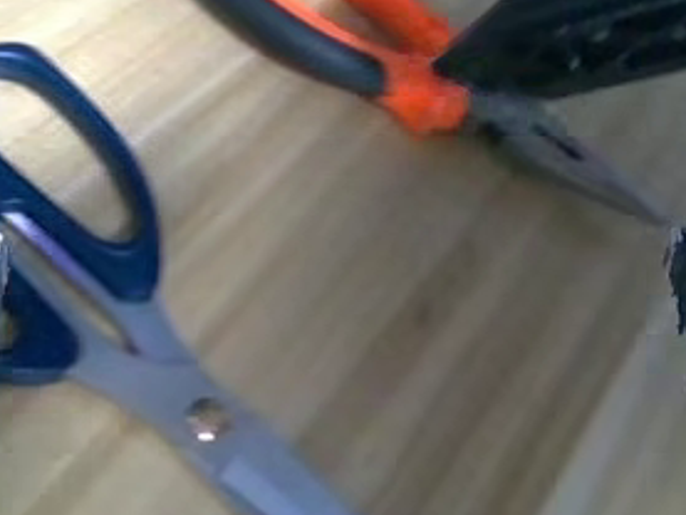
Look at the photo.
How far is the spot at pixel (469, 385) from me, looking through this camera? Estimated at 25.9 centimetres.
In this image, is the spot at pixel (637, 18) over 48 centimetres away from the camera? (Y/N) N
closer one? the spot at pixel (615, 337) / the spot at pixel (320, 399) The spot at pixel (320, 399) sits closer.
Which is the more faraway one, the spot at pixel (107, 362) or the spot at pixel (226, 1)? The spot at pixel (226, 1), by depth.
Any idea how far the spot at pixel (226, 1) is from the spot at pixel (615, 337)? Around 14.8 centimetres, point to point.
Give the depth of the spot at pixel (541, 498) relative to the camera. Roughly 25.0 centimetres.
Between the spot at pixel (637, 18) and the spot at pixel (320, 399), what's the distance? It comes to 12.3 centimetres.
